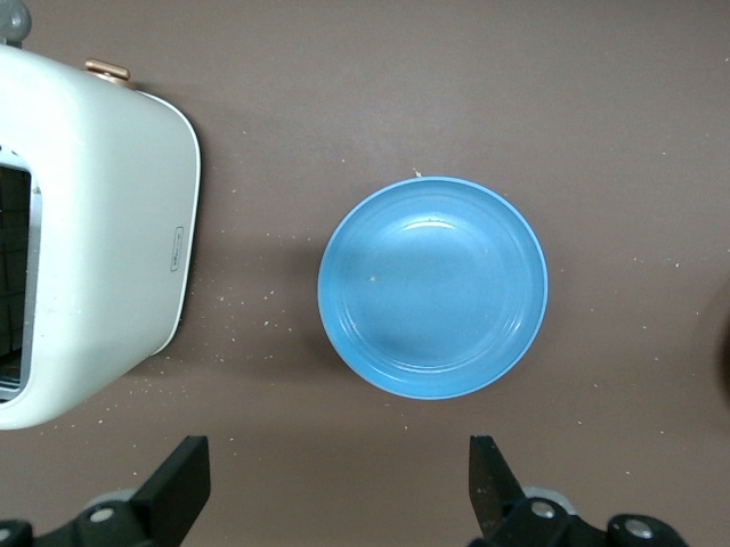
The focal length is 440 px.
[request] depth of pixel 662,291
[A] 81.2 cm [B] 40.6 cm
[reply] [B] 40.6 cm
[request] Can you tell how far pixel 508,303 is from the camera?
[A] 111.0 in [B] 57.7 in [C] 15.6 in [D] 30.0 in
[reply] [C] 15.6 in
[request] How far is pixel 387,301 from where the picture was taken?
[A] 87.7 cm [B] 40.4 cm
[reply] [B] 40.4 cm
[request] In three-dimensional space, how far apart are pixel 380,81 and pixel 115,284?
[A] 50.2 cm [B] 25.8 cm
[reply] [B] 25.8 cm
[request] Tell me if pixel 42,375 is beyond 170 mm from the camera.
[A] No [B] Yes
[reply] [B] Yes
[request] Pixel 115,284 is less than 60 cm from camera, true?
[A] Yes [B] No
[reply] [A] Yes
